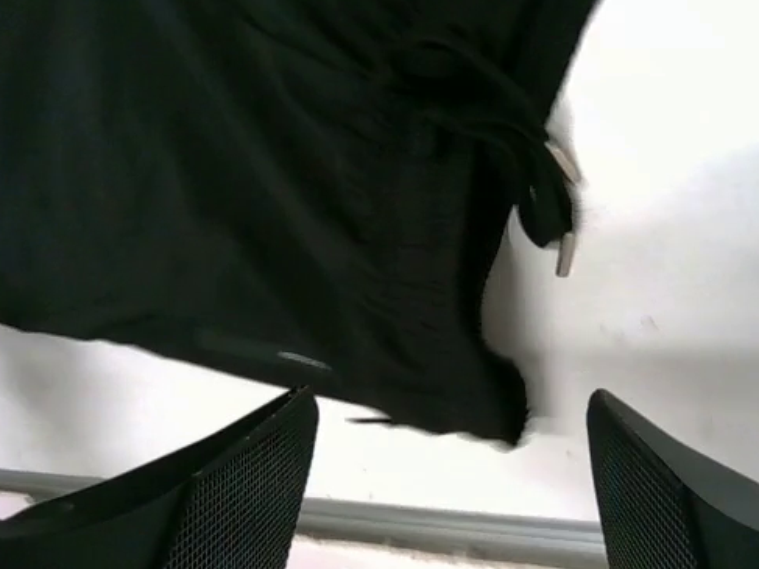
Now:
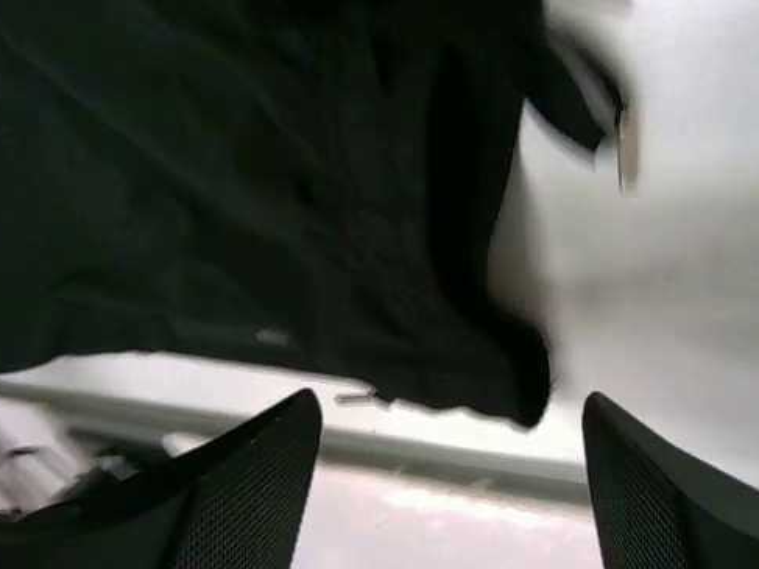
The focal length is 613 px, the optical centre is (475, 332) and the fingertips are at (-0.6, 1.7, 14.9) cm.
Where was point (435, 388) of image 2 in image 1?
[436, 415]
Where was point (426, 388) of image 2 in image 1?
[428, 414]
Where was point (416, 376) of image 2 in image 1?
[420, 403]
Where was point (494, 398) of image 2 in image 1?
[485, 422]
